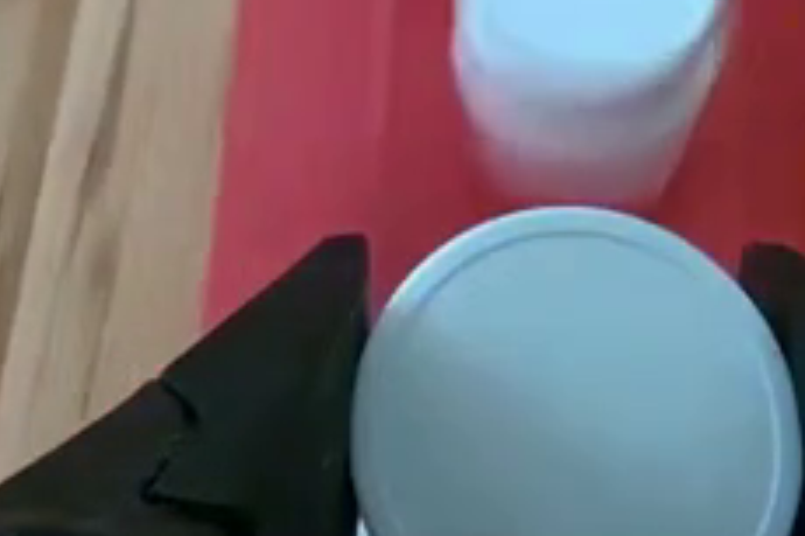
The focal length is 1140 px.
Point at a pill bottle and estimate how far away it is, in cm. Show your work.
Pixel: (575, 443)
Edges: (351, 450), (799, 450)
Size in the image = 799 − 351 = 448 px
Physical size ≈ 3.4 cm
Distance = focal length × physical size ÷ size in the image = 1140 × 3.4 ÷ 448 = 8.7 cm
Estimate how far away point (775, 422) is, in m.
0.087
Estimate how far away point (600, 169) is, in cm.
17.3
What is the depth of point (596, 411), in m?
0.087
